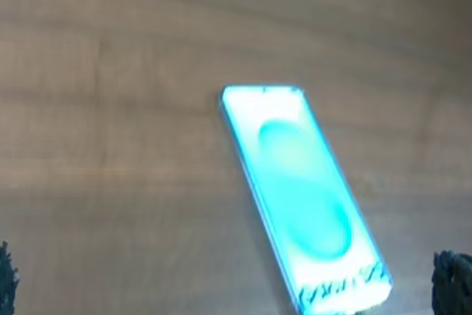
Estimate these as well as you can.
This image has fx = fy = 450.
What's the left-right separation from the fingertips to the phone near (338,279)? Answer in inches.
2.3 inches right.

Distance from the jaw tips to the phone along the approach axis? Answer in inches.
Approx. 4.4 inches.

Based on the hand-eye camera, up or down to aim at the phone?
I'd say down.

